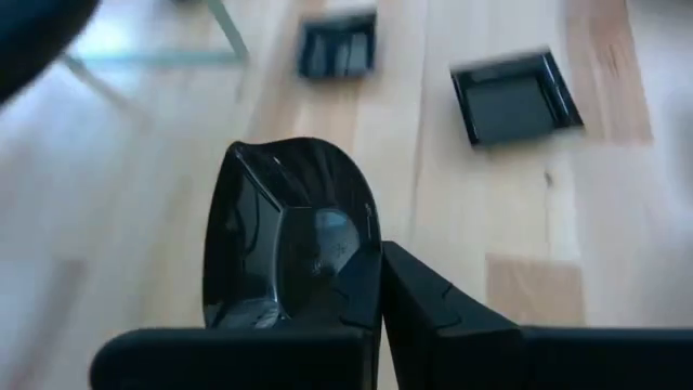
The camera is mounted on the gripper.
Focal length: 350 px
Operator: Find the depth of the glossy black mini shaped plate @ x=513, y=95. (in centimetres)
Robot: 22.1 cm
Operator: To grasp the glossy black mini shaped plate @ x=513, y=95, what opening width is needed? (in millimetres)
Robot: 62 mm
